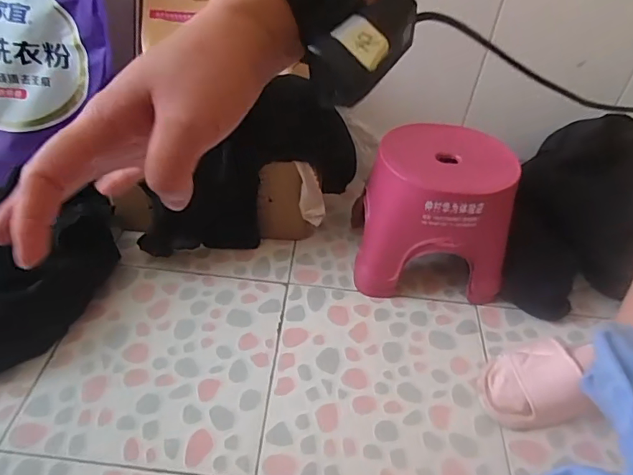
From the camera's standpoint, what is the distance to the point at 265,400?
24.24 inches

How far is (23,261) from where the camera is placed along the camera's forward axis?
0.208m

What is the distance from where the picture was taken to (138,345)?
0.665m

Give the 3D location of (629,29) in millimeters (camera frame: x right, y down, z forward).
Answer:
(508, -338, 764)

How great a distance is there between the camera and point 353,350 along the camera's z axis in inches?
26.86

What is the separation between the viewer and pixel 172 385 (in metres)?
0.623

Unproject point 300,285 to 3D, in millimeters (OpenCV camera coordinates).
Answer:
(-26, 78, 759)

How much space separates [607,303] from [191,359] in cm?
66.0

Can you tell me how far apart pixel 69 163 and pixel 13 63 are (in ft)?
2.376

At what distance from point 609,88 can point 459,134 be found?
0.333 metres

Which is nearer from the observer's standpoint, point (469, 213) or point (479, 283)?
point (469, 213)

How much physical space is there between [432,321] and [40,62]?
0.763 m

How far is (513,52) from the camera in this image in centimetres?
79.4

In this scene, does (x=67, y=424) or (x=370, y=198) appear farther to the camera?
(x=370, y=198)

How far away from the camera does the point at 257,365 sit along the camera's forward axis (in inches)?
25.71

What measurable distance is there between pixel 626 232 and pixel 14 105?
41.45 inches

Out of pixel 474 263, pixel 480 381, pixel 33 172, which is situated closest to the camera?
pixel 33 172

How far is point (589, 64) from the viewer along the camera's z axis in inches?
31.30

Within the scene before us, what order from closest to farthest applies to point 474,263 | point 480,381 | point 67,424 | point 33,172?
1. point 33,172
2. point 67,424
3. point 480,381
4. point 474,263

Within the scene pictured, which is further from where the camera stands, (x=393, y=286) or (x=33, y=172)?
(x=393, y=286)

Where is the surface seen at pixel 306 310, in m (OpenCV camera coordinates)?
(-0.016, 0.112, 0.728)

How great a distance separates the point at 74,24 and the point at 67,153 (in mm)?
670

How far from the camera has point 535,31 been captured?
771 millimetres
